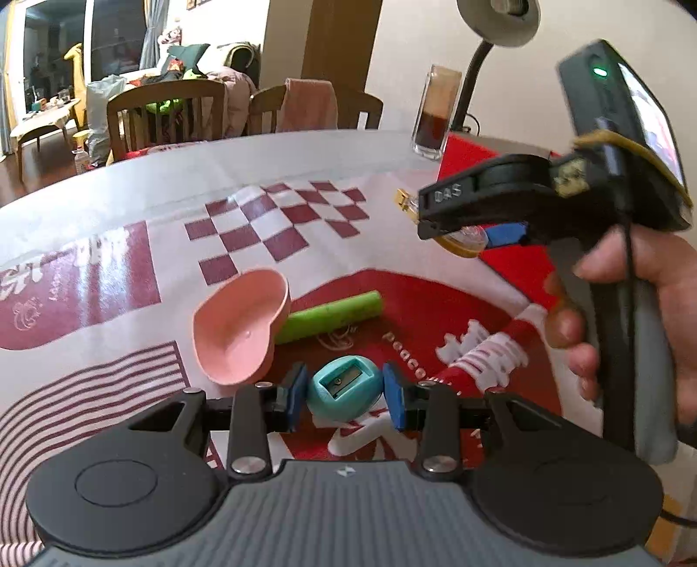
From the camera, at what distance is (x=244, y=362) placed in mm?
186

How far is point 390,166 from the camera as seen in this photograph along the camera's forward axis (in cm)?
48.1

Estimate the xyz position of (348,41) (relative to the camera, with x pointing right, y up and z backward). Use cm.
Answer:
(2.0, 169.9, -175.8)

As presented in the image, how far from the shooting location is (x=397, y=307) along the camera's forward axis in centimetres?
24.6

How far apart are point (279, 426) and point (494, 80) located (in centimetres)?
94.5

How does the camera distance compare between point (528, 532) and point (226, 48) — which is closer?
point (528, 532)

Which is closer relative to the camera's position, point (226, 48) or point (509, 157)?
point (509, 157)

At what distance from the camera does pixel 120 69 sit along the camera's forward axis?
2691 millimetres

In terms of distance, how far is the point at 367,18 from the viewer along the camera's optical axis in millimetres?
1687

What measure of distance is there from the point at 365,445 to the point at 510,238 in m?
0.184

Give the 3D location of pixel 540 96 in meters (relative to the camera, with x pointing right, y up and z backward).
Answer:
(0.487, 0.486, -0.601)

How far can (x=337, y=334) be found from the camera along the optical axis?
220mm

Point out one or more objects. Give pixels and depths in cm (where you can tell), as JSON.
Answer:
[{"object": "box", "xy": [461, 152], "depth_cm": 30.0}, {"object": "teal sharpener", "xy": [343, 387], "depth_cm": 13.1}, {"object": "pink scoop", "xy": [239, 322], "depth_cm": 20.3}, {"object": "lamp", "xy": [497, 26]}, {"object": "dispenser", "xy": [464, 240], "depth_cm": 23.2}, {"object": "cloth", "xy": [130, 271], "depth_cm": 23.3}]

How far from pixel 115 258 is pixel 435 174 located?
447mm

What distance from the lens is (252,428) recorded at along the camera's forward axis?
0.075m

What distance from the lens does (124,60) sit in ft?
8.701

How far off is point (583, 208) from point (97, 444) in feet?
0.624
